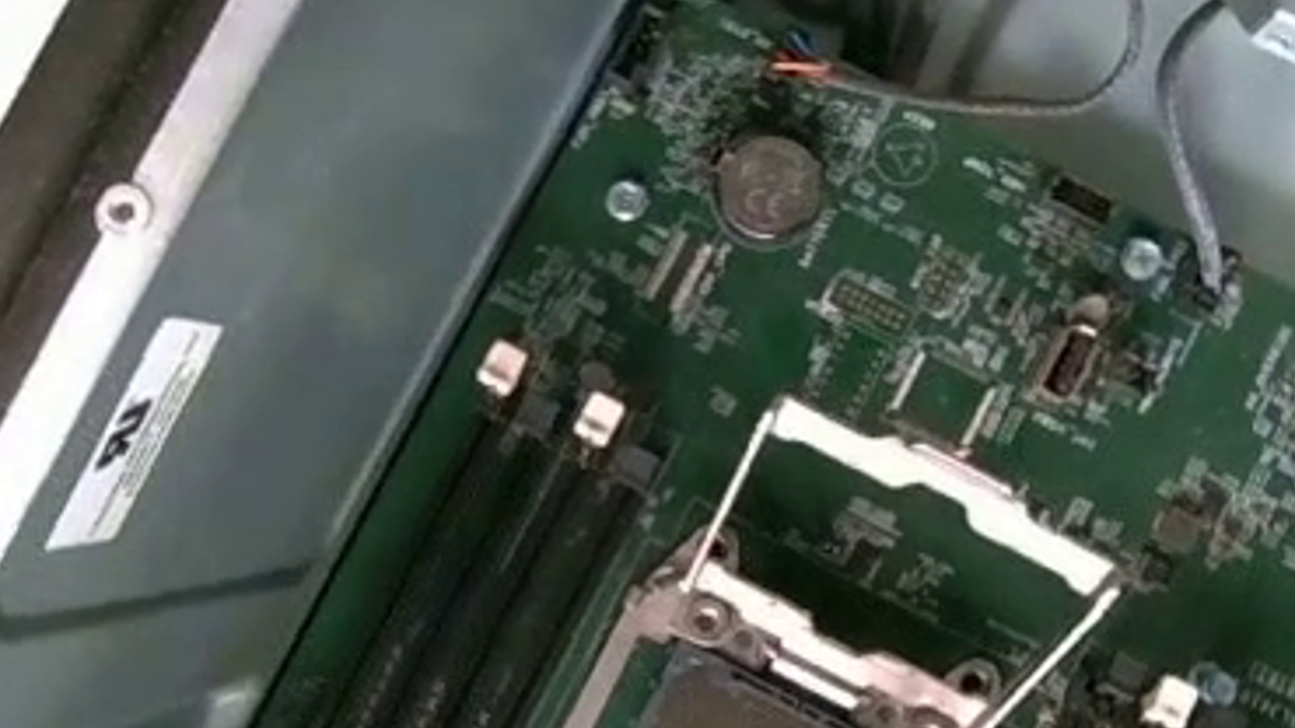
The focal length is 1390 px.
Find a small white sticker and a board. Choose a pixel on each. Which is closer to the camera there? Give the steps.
Small white sticker: at (180, 348), depth ~ 16.4 cm
Board: at (1275, 463), depth ~ 26.6 cm
Depths: 16.4 < 26.6
Closer: small white sticker
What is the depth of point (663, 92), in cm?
27.5
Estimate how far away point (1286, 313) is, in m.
0.268
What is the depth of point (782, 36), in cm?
27.2
